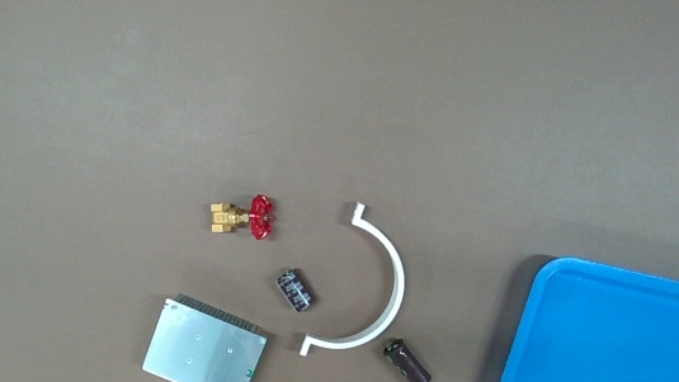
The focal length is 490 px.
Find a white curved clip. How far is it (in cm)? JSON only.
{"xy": [397, 284], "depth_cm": 58.9}
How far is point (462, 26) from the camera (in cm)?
55.4
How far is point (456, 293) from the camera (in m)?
0.607
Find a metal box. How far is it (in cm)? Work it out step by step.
Position in the image: (204, 353)
Opposite edges: (155, 329), (256, 370)
Size in the image = √((256 - 155)² + (370 - 329)²) = 109 px
Real size ≈ 13.3 cm
Depth = focal length × real size / size in the image = 490 × 13.3 / 109 = 59.8 cm
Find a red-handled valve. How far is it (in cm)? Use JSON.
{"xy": [243, 218], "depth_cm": 58.4}
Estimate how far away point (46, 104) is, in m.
0.595
